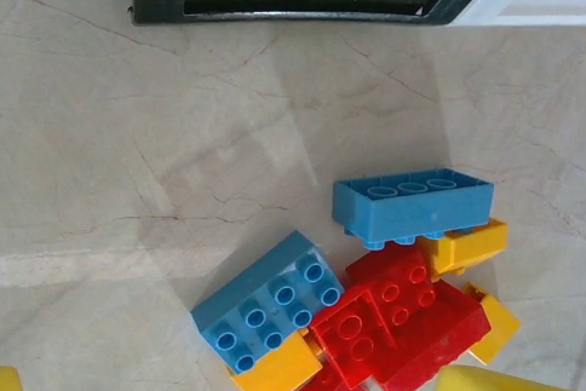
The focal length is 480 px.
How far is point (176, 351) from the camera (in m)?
0.23
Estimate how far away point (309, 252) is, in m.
0.21
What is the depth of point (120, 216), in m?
0.20
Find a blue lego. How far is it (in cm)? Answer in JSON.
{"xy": [246, 320], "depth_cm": 20.3}
